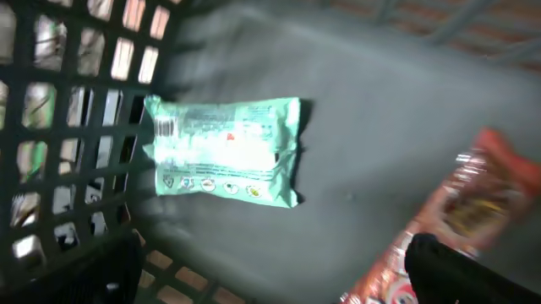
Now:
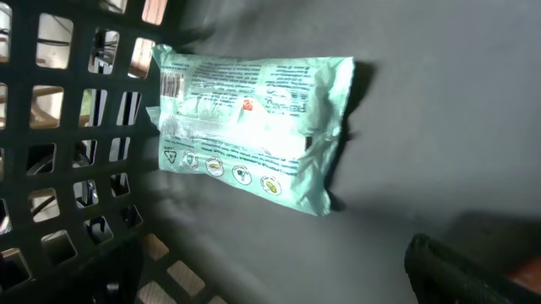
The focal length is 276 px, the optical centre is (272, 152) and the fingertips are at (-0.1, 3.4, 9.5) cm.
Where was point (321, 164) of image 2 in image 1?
[287, 170]
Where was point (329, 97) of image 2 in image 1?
[285, 125]
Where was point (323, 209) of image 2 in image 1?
[292, 202]
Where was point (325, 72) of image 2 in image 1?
[281, 108]
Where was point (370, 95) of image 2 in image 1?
[312, 121]
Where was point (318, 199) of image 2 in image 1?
[288, 196]
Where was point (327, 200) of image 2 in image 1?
[294, 195]
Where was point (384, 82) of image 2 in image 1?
[320, 111]
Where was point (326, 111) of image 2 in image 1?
[285, 134]
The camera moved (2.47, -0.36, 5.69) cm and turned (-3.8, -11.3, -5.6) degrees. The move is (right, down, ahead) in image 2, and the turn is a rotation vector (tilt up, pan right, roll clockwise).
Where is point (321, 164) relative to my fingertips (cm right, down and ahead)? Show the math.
Match in image 1: (287, 170)
Lens distortion: small
With the camera's turn undone = (287, 170) rotated by (3.8, 11.3, 5.6) degrees = (342, 156)
Disparity in x = 342 - 321 = 21 px
Pixels from centre = 342 - 272 = 70 px
Depth = (focal length * move right - pixels from centre * move ahead) / disparity = (276 * 2.47 - 70 * 5.69) / 21 = (681.72 - 398.3) / 21 = 283.42 / 21 = 13.5 cm
Right of the camera = (x - centre x) * depth / focal length = (321 - 272) * 13.5 / 276 = 2.4 cm
Down from the camera = (y - centre y) * depth / focal length = (164 - 152) * 13.5 / 276 = 0.6 cm
Offset = (right, down, depth) - fingertips = (2.4, 0.6, 13.5) - (-0.1, 3.4, 9.5) = (2.5, -2.8, 4.0) cm
Would closing now pinch that exact spot? no
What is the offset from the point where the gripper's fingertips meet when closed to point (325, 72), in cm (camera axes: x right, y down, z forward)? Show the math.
Match in image 1: (281, 108)
Lens distortion: small
With the camera's turn undone = (281, 108) rotated by (3.8, 11.3, 5.6) degrees = (342, 91)
Disparity in y = 91 - 72 = 19 px
Pixels from centre = 91 - 152 = -61 px
Depth = (focal length * move down - pixels from centre * move ahead) / disparity = (276 * (-0.36) - (-61) * 5.69) / 19 = (-99.36 - (-347.09)) / 19 = 247.73 / 19 = 13.0 cm
Right of the camera = (x - centre x) * depth / focal length = (325 - 272) * 13.0 / 276 = 2.5 cm
Down from the camera = (y - centre y) * depth / focal length = (72 - 152) * 13.0 / 276 = -3.8 cm
Offset = (right, down, depth) - fingertips = (2.5, -3.8, 13.0) - (-0.1, 3.4, 9.5) = (2.6, -7.2, 3.5) cm
Would closing now pinch that exact spot? no
